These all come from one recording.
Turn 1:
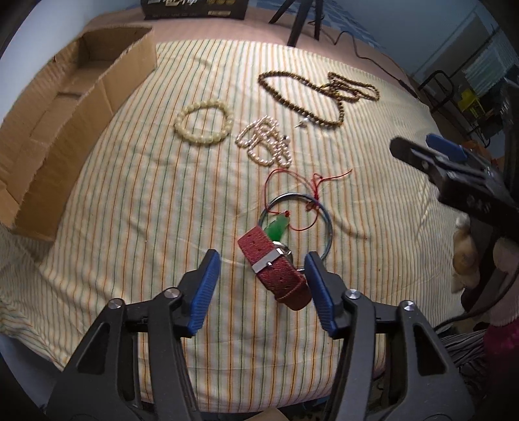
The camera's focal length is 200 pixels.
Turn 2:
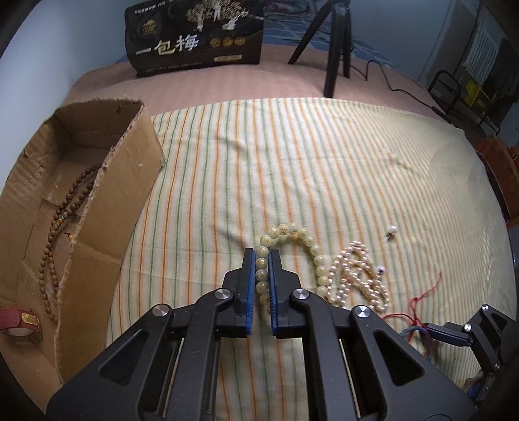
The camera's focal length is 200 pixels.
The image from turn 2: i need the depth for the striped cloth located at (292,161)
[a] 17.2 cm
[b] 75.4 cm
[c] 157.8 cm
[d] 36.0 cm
a
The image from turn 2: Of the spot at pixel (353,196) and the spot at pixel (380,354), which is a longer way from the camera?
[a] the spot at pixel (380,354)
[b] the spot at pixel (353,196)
b
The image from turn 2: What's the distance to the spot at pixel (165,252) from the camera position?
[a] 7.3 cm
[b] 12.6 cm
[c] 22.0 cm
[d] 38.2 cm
b
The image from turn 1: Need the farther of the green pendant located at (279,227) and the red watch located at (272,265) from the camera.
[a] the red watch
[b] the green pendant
b
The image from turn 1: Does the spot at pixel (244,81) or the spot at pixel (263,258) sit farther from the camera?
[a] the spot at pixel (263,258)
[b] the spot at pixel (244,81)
b
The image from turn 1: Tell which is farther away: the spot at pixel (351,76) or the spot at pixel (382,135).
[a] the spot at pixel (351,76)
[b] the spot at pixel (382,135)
a
